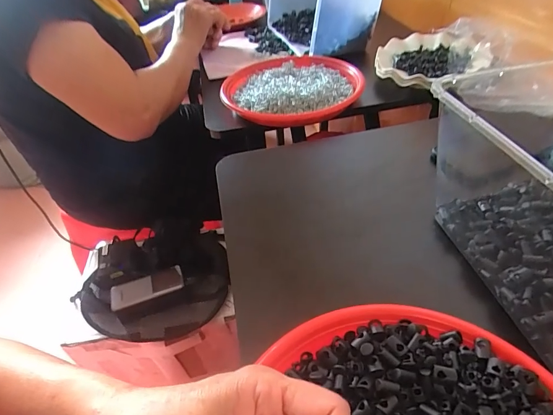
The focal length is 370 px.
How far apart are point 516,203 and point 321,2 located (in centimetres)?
58.0

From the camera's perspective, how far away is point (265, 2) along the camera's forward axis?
1.081 metres

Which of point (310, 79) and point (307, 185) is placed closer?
point (307, 185)

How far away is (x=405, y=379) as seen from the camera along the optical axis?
9.97 inches

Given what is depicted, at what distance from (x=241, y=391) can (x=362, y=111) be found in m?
0.535

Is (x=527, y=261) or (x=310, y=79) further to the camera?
(x=310, y=79)

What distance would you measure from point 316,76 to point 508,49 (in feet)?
0.976

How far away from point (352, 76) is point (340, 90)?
0.171 feet

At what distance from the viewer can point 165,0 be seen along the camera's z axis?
1.329m

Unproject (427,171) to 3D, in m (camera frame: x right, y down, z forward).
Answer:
(0.193, -0.046, 0.472)

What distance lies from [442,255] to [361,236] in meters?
0.086

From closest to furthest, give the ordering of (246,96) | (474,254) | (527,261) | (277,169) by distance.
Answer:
(527,261) → (474,254) → (277,169) → (246,96)

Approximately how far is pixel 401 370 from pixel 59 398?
0.219m

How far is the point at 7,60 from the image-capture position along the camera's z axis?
60.0 cm

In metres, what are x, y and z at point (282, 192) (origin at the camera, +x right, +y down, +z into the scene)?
(0.008, -0.018, 0.460)

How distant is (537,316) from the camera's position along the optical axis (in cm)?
28.0

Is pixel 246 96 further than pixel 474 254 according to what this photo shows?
Yes

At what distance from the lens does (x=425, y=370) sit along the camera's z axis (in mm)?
256

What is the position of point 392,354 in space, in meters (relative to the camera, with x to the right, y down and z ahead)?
(0.084, 0.106, 0.267)

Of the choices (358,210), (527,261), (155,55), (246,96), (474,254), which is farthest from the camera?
(155,55)

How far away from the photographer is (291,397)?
0.609ft

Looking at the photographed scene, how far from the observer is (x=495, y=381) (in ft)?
0.788

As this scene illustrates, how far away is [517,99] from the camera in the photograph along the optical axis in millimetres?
540
